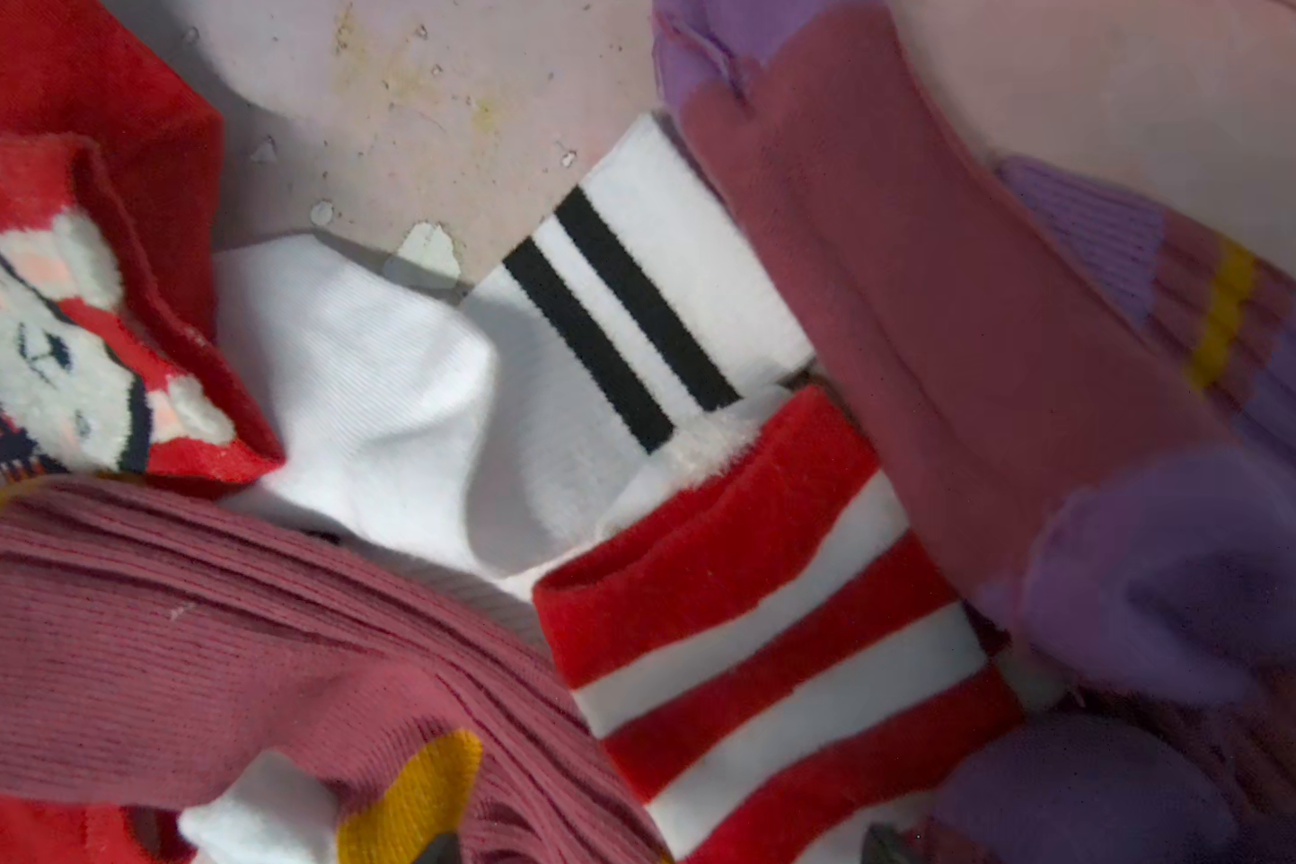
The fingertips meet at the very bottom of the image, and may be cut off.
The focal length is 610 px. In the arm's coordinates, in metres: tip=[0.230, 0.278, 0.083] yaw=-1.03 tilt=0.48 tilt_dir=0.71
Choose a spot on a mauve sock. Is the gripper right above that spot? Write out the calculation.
Mauve sock: at (525, 751)
Where the gripper would land: (661, 770)
Gap right in the image ≈ -0.034 m
Gap up in the image ≈ -0.005 m (measured parallel to the ground, though from here the point appears above the landing spot)
Image right, in the arm's axes = (cos(yaw), sin(yaw)) = (cos(-1.03), sin(-1.03)) = (0.515, -0.857)
Image up, in the arm's axes = (-sin(yaw), cos(yaw)) = (0.857, 0.515)
Move = gap right * image right + gap up * image up = -0.034 * (0.515, -0.857) + (-0.005) * (0.857, 0.515) = (-0.022, 0.027) m
Goal = tip + move = (0.230, 0.278) + (-0.022, 0.027) = (0.208, 0.305) m
Length of the move = sqrt((-0.022)^2 + 0.027^2) = 0.035 m
Lined up (within 0.02 m)? 0.035 >= 0.02, so no
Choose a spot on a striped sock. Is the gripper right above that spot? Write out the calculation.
Striped sock: at (766, 688)
Where the gripper would land: (661, 770)
Gap right in the image ≈ 0.021 m
Gap up in the image ≈ 0.016 m
Image right, in the arm's axes = (cos(yaw), sin(yaw)) = (cos(-1.03), sin(-1.03)) = (0.515, -0.857)
Image up, in the arm's axes = (-sin(yaw), cos(yaw)) = (0.857, 0.515)
Move = gap right * image right + gap up * image up = 0.021 * (0.515, -0.857) + 0.016 * (0.857, 0.515) = (0.025, -0.010) m
Goal = tip + move = (0.230, 0.278) + (0.025, -0.010) = (0.255, 0.268) m
Length of the move = sqrt(0.025^2 + (-0.010)^2) = 0.027 m
Lined up (within 0.02 m)? 0.027 >= 0.02, so no
